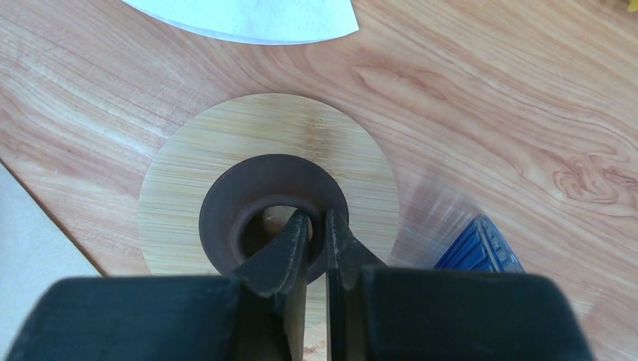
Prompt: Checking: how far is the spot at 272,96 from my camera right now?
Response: 14.8 centimetres.

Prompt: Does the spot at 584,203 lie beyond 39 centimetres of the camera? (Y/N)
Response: N.

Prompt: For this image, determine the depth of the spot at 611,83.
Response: 16.6 centimetres.

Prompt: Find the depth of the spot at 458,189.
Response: 17.1 centimetres.

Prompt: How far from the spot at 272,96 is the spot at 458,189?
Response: 10.8 centimetres.

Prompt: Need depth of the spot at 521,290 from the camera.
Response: 3.3 centimetres.

